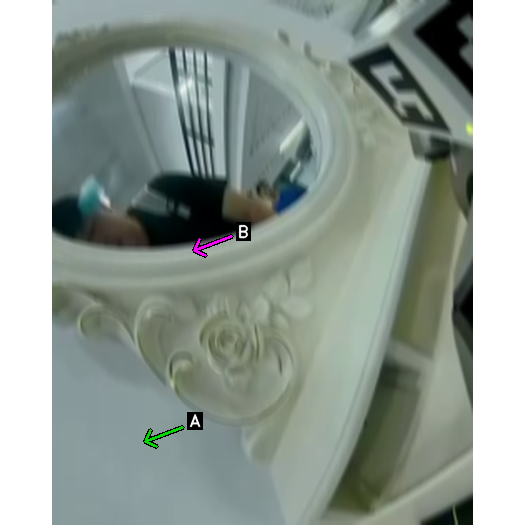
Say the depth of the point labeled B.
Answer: 290 mm, roughly.
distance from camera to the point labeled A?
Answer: Around 267 mm.
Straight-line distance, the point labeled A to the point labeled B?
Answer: Roughly 244 mm in a straight line.
